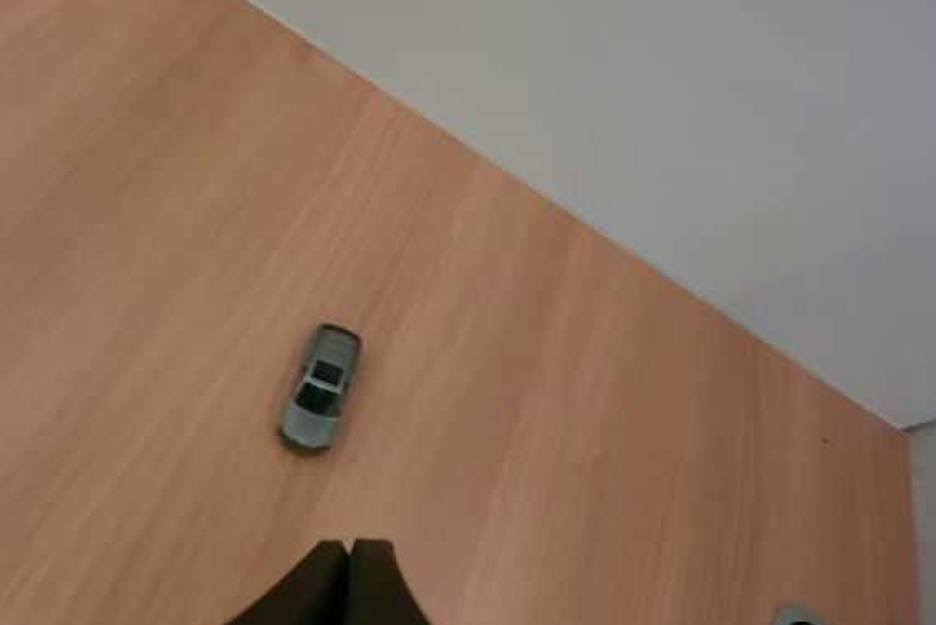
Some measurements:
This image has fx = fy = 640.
- max dimension of the car: 6 cm
- depth to the car: 30 cm
